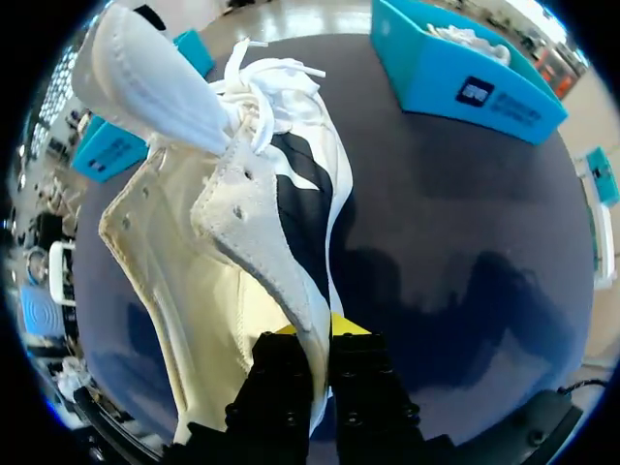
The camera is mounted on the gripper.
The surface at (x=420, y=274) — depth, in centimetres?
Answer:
About 20.7 cm from the camera.
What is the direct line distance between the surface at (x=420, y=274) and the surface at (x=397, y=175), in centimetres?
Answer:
About 12.1 cm, straight-line.
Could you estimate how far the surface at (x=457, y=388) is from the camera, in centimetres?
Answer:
It's roughly 17.1 cm from the lens.
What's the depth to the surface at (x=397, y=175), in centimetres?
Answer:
It's about 23.1 cm away.
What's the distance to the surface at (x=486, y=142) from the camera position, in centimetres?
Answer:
23.2 cm from the camera.
